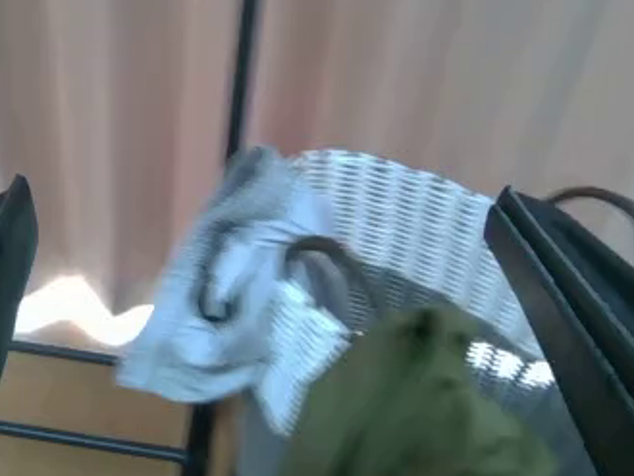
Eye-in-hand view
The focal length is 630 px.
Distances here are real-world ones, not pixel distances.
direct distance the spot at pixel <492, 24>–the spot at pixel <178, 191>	52.3 cm
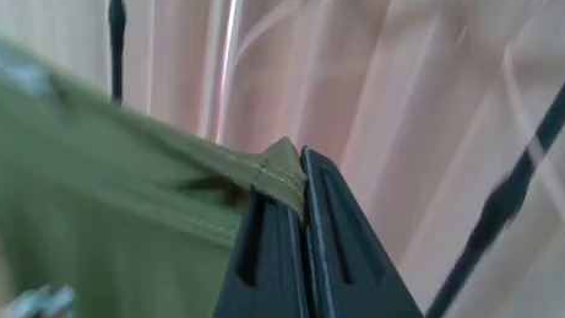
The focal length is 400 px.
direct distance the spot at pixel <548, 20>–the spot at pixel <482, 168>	24.6 cm
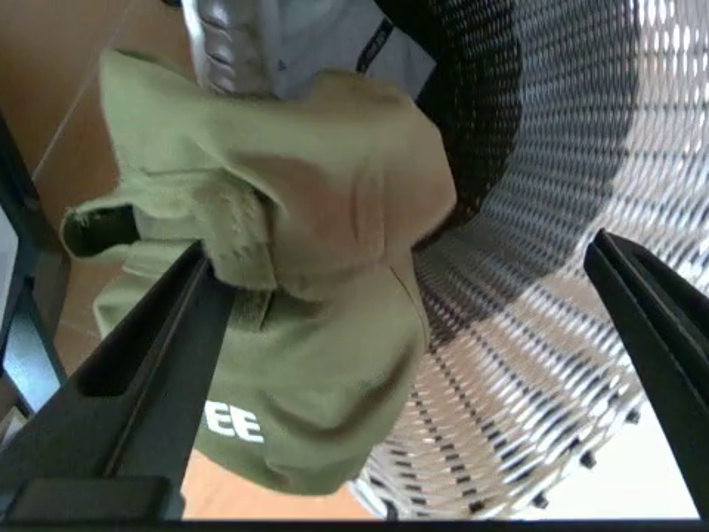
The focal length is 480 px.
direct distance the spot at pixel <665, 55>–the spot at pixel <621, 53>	3.8 cm
